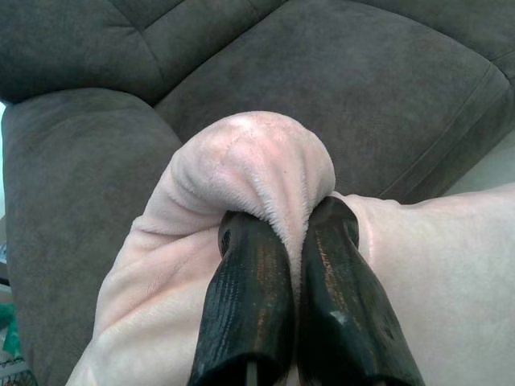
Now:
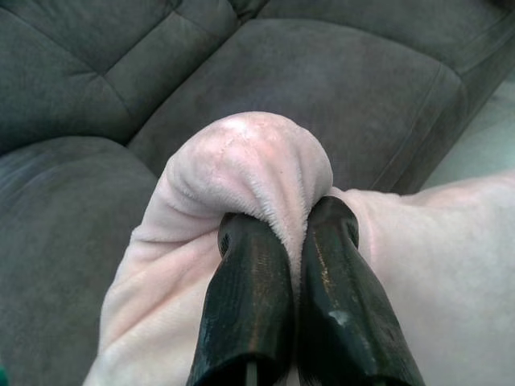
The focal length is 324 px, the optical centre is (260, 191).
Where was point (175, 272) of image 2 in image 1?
moved
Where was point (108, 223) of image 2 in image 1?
[129, 173]
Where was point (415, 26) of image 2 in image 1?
[470, 20]
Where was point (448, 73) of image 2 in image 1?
[497, 74]
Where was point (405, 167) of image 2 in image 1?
[435, 165]
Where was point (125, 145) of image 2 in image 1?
[153, 106]
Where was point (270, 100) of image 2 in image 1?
[306, 78]
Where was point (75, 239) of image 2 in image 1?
[95, 183]
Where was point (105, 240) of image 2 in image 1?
[124, 188]
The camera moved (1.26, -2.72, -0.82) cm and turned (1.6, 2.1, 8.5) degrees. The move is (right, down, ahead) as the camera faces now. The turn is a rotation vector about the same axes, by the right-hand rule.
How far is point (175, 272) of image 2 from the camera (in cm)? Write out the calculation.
Same point in image 1: it moved, so can't triangulate
Depth by eye ≈ 11.7 cm
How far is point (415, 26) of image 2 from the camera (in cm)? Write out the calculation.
Same point in image 1: (470, 20)
Lens distortion: small
Without the rotation = (470, 20) rotated by (-1.6, -2.1, -8.5) degrees = (425, 8)
Parallax in y = 8 - 26 = -18 px
Pixels from centre = 8 - 191 = -183 px
Depth = (focal length × move down - pixels from centre × move ahead) / parallax = (324 × (-2.72) - (-183) × (-0.82)) / (-18) = (-881.28 - 150.06) / (-18) = -1031.34 / (-18) = 57.3 cm
